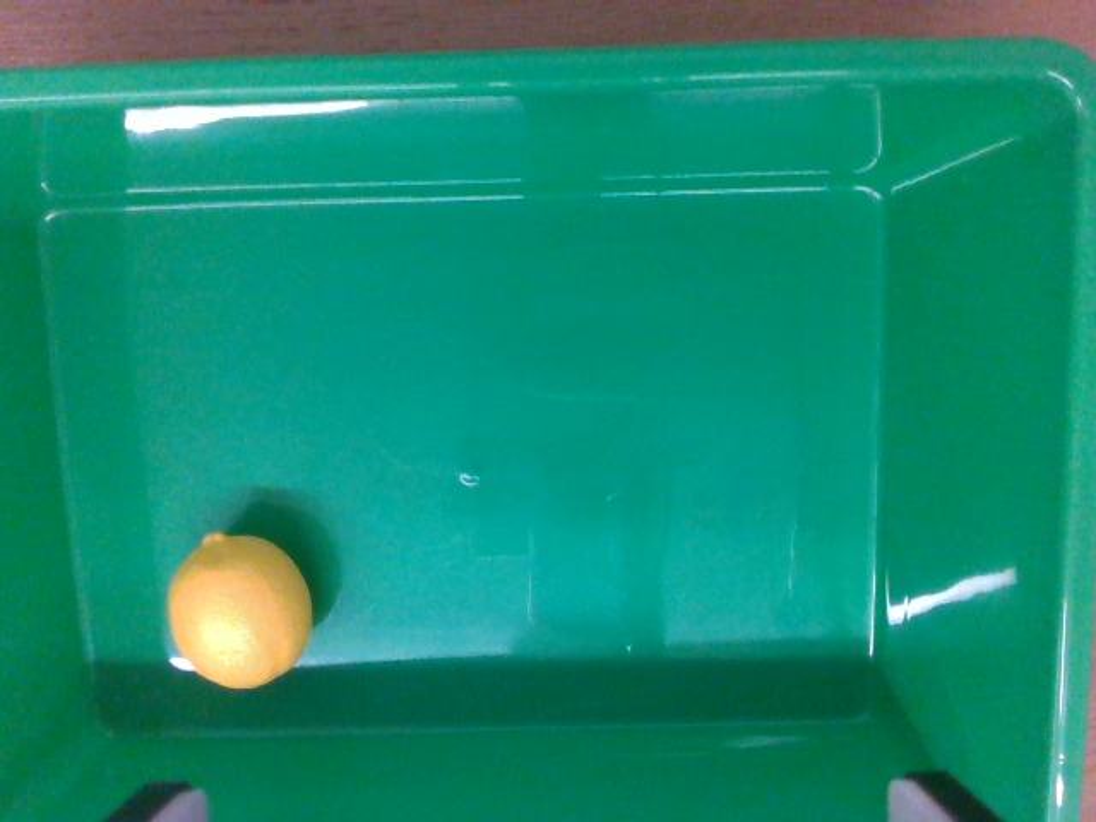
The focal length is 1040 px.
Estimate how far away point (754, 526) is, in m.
0.448
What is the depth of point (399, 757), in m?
0.452
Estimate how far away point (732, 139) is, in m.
0.366
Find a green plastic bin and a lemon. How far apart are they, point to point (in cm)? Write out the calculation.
Green plastic bin: at (959, 345), depth ~ 36.9 cm
Lemon: at (238, 613), depth ~ 40.3 cm
Offset in the image plane ~ 28.1 cm
Depth offset = 40.3 - 36.9 = 3.4 cm
Straight-line distance = sqrt(offset in the image plane**2 + depth offset**2) = sqrt(28.1**2 + 3.4**2) = 28.3 cm
